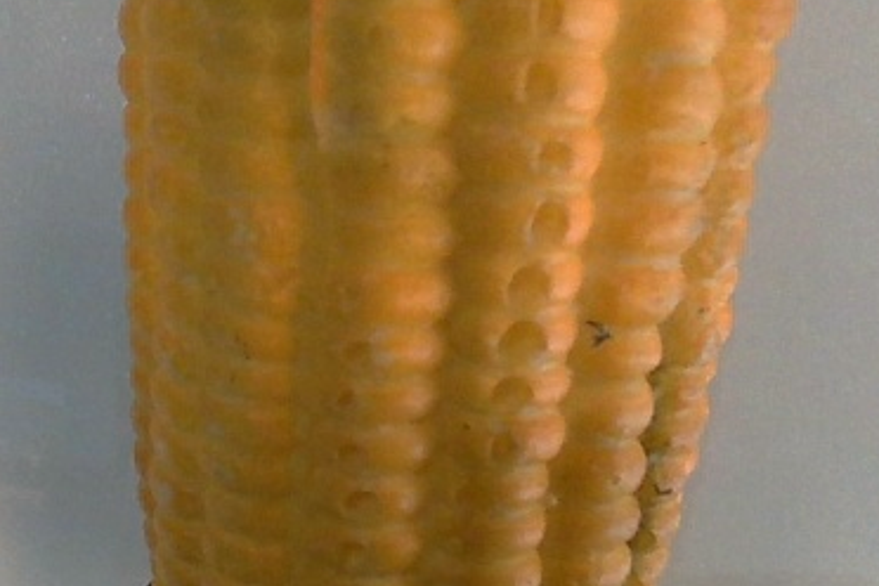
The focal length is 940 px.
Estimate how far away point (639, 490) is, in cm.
6.7
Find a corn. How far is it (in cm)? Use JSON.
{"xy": [450, 57], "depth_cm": 5.6}
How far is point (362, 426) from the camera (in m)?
0.062
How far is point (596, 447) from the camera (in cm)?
6.4
